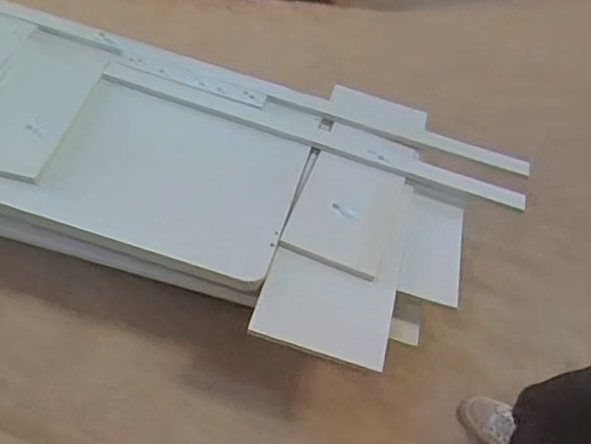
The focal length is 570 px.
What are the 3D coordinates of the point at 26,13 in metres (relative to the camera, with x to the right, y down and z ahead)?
(-0.683, -0.531, 1.444)

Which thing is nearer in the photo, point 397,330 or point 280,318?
point 280,318

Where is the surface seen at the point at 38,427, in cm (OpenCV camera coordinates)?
(-52.8, 42.1, 116.3)

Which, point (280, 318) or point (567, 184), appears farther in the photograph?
point (567, 184)

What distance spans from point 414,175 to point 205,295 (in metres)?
0.562

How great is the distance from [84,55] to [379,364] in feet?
3.544

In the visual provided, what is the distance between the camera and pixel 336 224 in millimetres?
1266

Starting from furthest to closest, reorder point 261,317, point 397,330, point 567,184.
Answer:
point 567,184
point 397,330
point 261,317

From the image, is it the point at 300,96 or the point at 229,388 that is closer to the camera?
the point at 229,388

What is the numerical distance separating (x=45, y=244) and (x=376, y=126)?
2.737 ft

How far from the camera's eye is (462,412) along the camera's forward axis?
4.324 ft

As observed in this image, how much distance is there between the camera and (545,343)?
4.866 ft

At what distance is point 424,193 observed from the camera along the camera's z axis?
1352 mm

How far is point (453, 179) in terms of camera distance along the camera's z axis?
4.437 ft

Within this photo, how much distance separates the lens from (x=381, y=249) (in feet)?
4.154

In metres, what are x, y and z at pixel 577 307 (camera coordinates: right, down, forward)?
(0.766, 0.233, 1.541)

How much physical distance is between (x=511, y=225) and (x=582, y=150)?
500 mm

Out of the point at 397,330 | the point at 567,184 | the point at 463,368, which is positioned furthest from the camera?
the point at 567,184

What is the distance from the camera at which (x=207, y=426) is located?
4.005ft

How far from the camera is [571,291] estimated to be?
1565 millimetres

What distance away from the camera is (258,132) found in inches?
53.91

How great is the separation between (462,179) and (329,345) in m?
0.544

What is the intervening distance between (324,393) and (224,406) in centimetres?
22.9
